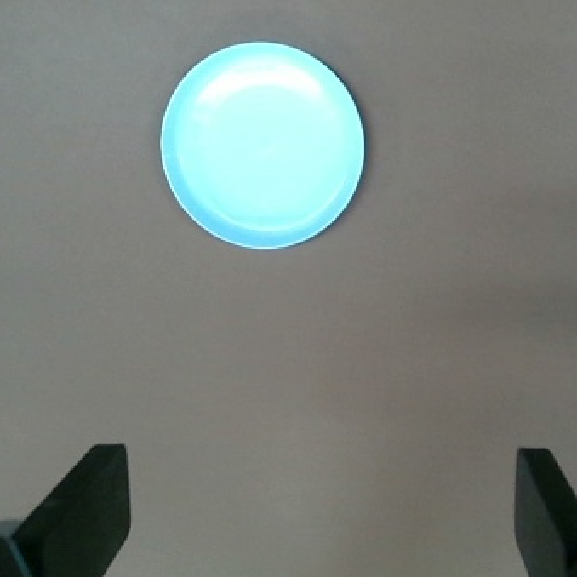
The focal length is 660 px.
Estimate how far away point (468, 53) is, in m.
0.588
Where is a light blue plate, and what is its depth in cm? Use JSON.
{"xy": [261, 126], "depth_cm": 60.2}
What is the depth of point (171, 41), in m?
0.599
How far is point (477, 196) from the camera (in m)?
0.610
